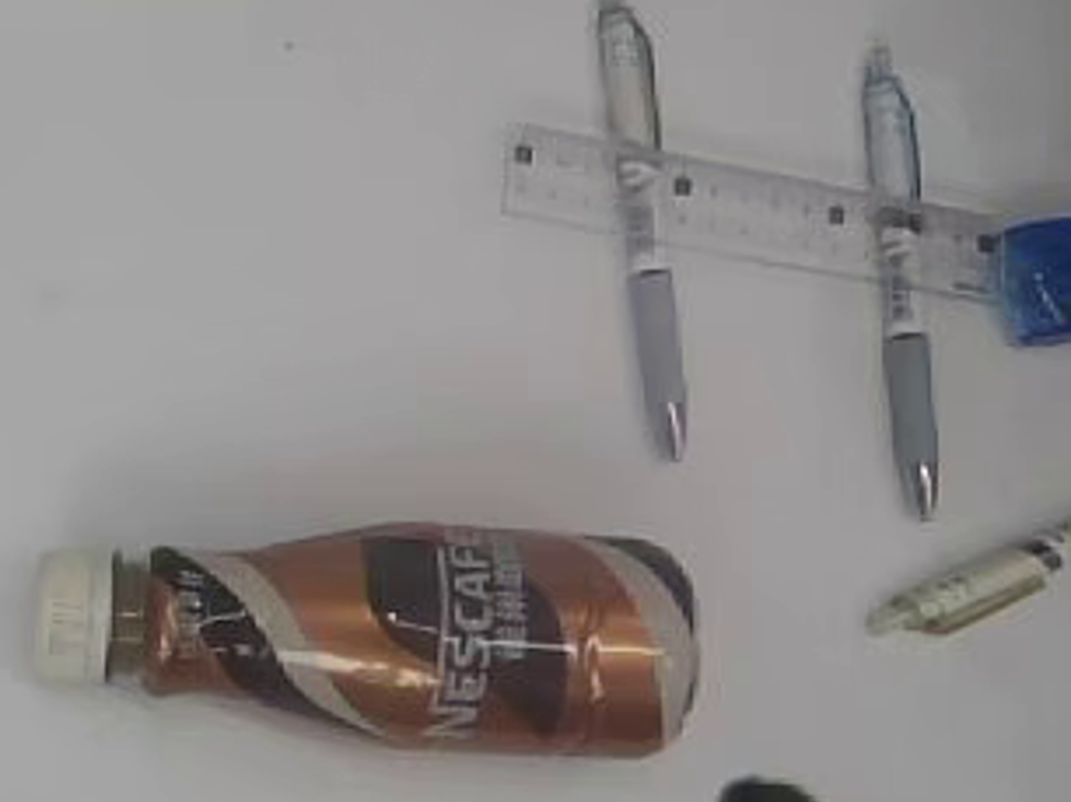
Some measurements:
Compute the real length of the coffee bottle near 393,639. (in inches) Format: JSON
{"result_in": 6.4}
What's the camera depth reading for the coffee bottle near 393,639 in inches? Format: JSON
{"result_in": 16.3}
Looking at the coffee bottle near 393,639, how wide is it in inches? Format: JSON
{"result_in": 2.0}
